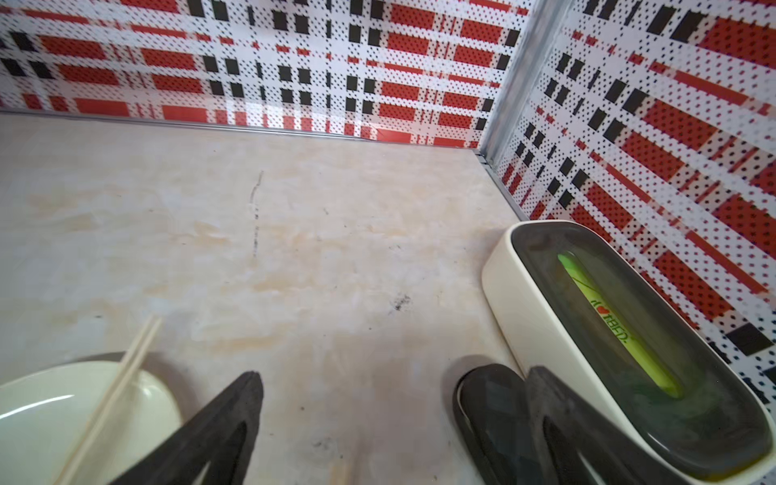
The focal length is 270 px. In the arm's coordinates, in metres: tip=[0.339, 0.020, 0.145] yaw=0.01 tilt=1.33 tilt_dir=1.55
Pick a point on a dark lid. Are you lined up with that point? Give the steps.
Dark lid: at (630, 336)
Spot straight below the gripper: (363, 482)
Error right in the picture ~ 0.202 m
Error up in the picture ~ 0.081 m
Picture right, in the arm's axes = (cos(yaw), sin(yaw)) = (cos(0.01), sin(0.01)) = (1.000, 0.010)
Picture up, in the arm's axes = (-sin(yaw), cos(yaw)) = (-0.010, 1.000)
Move = error right * picture right + error up * picture up = 0.202 * (1.000, 0.010) + 0.081 * (-0.010, 1.000) = (0.201, 0.083) m
Goal = tip + move = (0.339, 0.020) + (0.201, 0.083) = (0.540, 0.103) m
Length of the move = sqrt(0.201**2 + 0.083**2) = 0.217 m
Lined up (within 0.02 m)? 0.217 >= 0.02, so no
